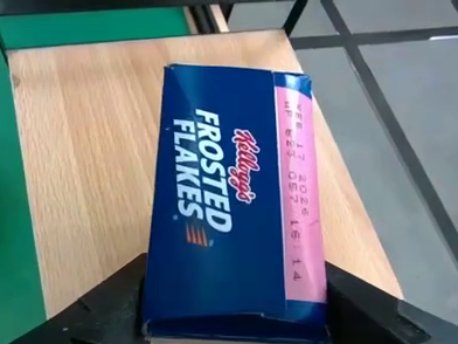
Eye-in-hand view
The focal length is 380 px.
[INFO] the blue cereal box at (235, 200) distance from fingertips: 0.031 metres
